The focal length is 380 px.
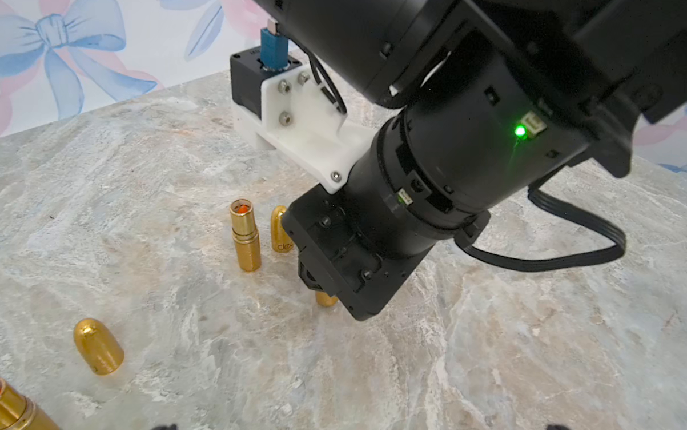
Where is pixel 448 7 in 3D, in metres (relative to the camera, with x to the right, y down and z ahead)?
(0.031, -0.057, 0.112)

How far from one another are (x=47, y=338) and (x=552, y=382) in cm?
35.3

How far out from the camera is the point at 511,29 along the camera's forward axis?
0.111 metres

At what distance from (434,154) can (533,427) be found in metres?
0.202

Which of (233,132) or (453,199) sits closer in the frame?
(453,199)

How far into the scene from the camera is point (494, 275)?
331 mm

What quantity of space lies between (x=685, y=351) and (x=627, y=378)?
0.210ft

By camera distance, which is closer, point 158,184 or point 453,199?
point 453,199

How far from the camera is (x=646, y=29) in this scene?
0.086 metres

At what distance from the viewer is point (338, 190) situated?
201 mm

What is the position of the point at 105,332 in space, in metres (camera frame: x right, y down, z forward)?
(-0.147, 0.069, 0.246)

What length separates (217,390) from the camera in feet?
0.828

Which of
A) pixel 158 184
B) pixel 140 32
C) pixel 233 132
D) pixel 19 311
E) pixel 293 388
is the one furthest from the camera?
pixel 140 32

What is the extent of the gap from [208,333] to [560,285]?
291 mm

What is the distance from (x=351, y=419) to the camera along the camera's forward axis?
243mm

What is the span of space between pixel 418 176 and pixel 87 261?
0.292 metres

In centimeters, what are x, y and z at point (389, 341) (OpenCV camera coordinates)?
(3.5, 8.8, 28.3)

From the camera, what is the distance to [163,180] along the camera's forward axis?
39.2cm

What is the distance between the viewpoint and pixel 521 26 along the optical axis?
0.368 feet

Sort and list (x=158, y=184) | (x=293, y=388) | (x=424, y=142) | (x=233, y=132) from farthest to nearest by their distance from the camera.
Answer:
(x=233, y=132), (x=158, y=184), (x=293, y=388), (x=424, y=142)

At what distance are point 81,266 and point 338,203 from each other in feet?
0.791

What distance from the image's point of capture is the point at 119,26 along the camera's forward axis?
0.471m

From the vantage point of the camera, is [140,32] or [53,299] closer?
[53,299]
